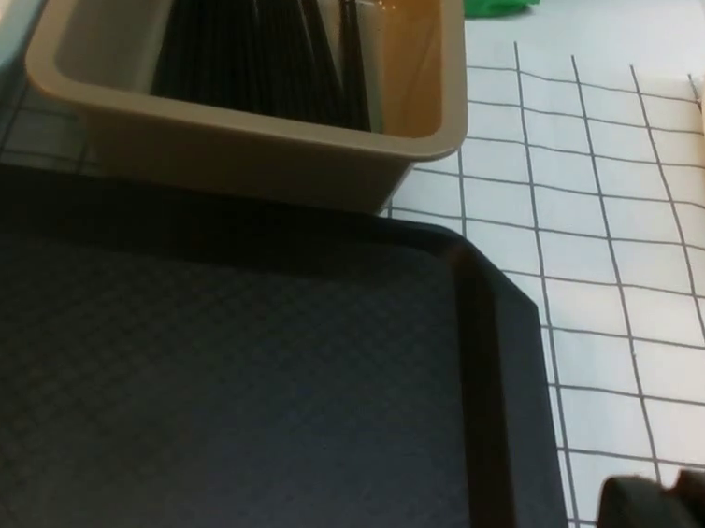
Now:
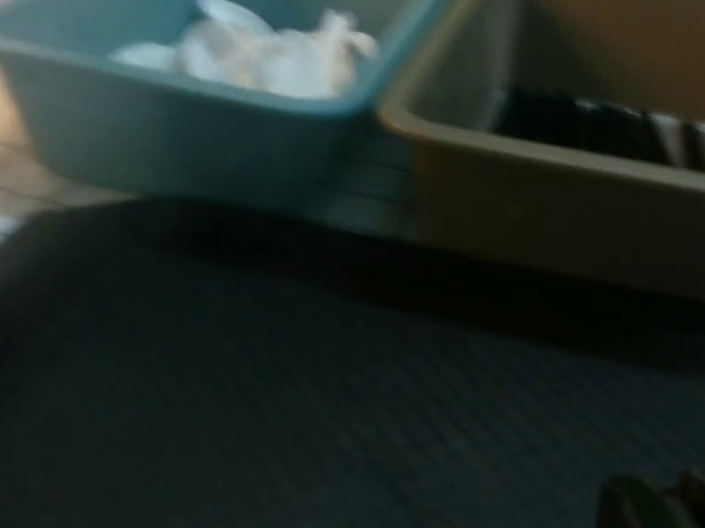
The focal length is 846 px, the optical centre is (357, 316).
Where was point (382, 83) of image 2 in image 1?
[31, 32]
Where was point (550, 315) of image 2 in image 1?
[223, 233]
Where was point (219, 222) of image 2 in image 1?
out of view
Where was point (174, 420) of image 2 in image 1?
out of view
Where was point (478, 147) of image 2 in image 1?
[133, 115]
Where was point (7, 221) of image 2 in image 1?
out of view
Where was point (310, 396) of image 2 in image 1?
[15, 347]
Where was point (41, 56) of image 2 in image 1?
out of view
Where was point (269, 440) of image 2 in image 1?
out of view
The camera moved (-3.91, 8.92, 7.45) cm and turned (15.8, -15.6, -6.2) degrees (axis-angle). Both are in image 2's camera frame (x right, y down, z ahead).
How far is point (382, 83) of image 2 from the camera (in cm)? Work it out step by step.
Same point in image 1: (31, 32)
Lens distortion: small
Without the rotation = (31, 32) rotated by (-15.8, 15.6, 6.2) degrees = (303, 267)
Shift in y = 267 - 83 = 184 px
Pixels from centre = 267 - 316 = -49 px
Depth = (focal length * move down - pixels from centre * move ahead) / shift = (846 * 8.92 - (-49) * 7.45) / 184 = (7546.32 - (-365.05)) / 184 = 7911.37 / 184 = 43.0 cm
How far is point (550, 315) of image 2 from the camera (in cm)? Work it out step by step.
Same point in image 1: (223, 233)
Lens distortion: small
Without the rotation = (223, 233) rotated by (-15.8, 15.6, 6.2) degrees = (453, 468)
Shift in y = 468 - 315 = 153 px
Pixels from centre = 468 - 316 = 152 px
Depth = (focal length * move down - pixels from centre * move ahead) / shift = (846 * 8.92 - 152 * 7.45) / 153 = (7546.32 - 1132.4) / 153 = 6413.92 / 153 = 41.9 cm
